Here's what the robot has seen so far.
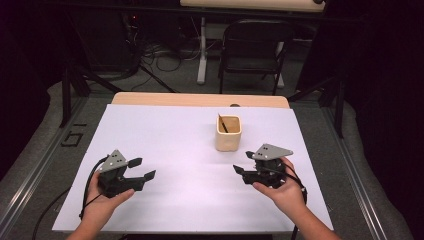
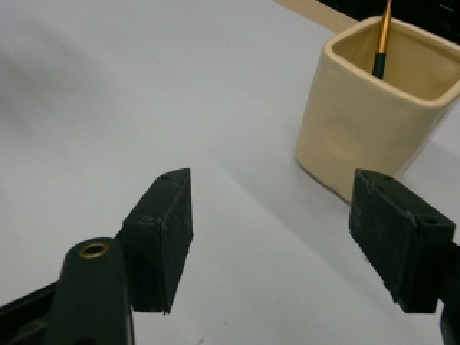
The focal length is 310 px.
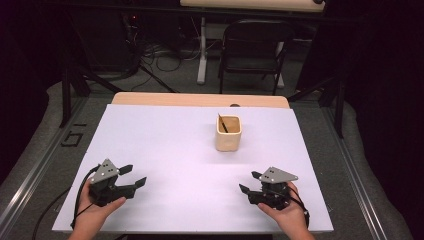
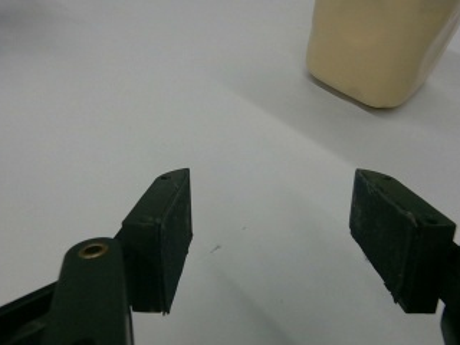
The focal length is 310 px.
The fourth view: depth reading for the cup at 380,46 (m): 0.187
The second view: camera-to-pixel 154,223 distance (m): 0.069
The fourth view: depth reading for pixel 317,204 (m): 0.180
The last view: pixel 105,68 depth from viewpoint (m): 0.266
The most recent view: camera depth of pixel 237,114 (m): 0.228
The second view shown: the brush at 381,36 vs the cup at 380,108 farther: brush
